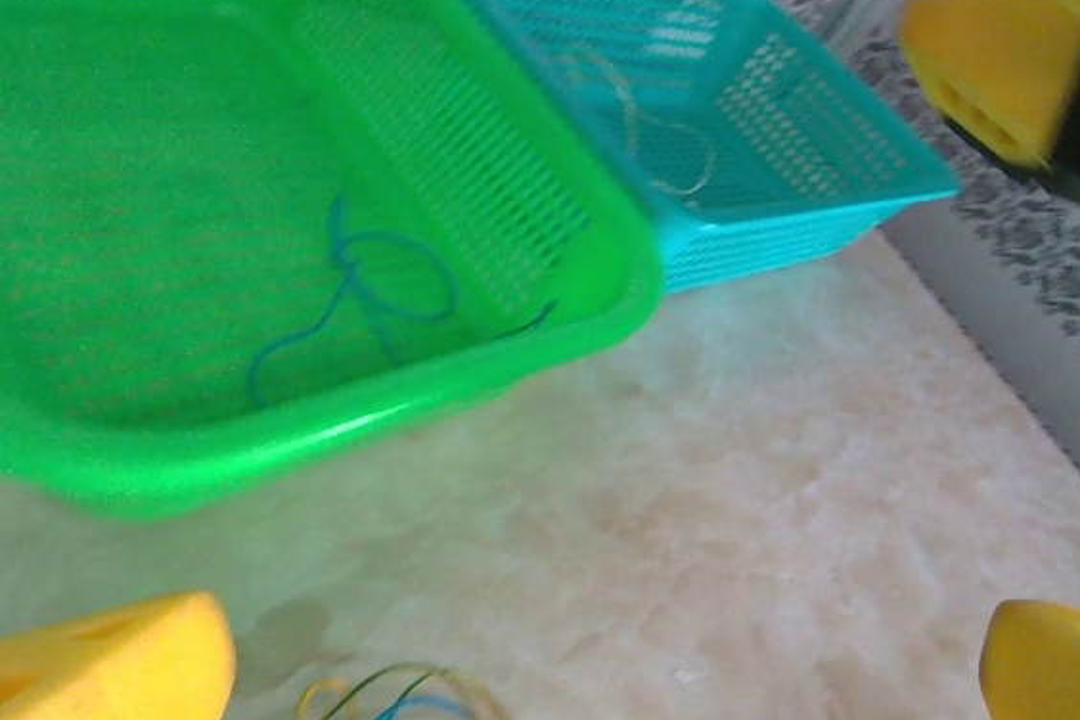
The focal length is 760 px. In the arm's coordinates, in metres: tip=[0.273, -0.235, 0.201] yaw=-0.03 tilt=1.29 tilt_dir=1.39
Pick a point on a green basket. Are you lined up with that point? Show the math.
Green basket: pixel (274, 152)
Spot straight below the gripper: below the image
Gap right in the image ≈ -0.103 m
Gap up in the image ≈ 0.313 m
Image right, in the arm's axes = (cos(yaw), sin(yaw)) = (cos(-0.03), sin(-0.03)) = (1.000, -0.030)
Image up, in the arm's axes = (-sin(yaw), cos(yaw)) = (0.030, 1.000)
Move = gap right × image right + gap up × image up = -0.103 × (1.000, -0.030) + 0.313 × (0.030, 1.000) = (-0.094, 0.316) m
Target = tip + move = (0.273, -0.235) + (-0.094, 0.316) = (0.179, 0.081) m
Length of the move = √((-0.094)² + 0.316²) = 0.330 m
Lined up (within 0.02 m)? 0.330 ≥ 0.02, so no
